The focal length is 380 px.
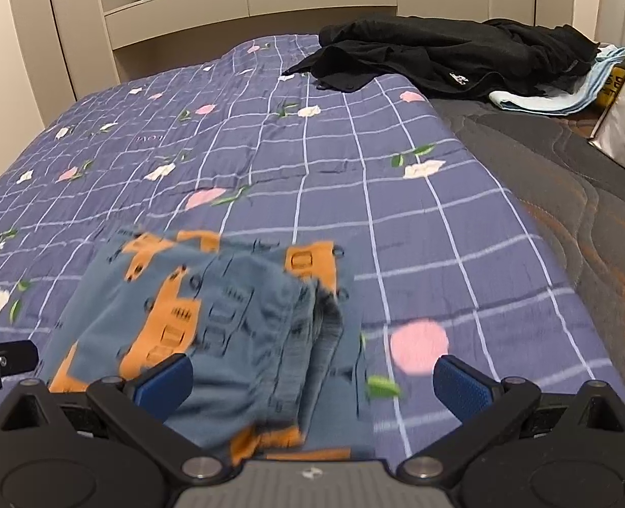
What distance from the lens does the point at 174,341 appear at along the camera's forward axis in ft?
0.711

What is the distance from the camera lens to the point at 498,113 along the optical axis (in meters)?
0.639

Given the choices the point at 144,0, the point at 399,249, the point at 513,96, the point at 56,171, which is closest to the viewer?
the point at 399,249

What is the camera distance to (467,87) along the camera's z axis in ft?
2.308

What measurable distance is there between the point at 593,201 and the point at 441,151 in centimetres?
23.2

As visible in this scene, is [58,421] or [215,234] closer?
[58,421]

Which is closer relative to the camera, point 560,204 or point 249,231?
point 249,231

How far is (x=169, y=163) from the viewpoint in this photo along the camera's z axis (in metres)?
0.510

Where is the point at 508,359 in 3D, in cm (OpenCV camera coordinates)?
(12.8, 6.8, 21.5)

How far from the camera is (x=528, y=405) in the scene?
0.071 meters

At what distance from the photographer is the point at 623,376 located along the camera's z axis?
0.209m

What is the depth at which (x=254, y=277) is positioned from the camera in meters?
0.240

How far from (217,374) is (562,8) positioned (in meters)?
2.245

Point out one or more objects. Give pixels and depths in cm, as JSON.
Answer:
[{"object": "checked floral quilt", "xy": [410, 198], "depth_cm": 36.0}, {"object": "elastic waistband", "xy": [319, 330], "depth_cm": 22.1}, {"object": "grey mattress", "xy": [614, 230], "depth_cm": 35.2}, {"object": "pants", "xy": [227, 321], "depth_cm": 22.1}]

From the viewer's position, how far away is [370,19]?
2.676 ft

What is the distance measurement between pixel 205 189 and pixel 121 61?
1657mm

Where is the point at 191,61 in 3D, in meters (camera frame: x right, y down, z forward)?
(-0.624, -1.002, 1.703)

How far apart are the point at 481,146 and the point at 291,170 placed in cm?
31.0
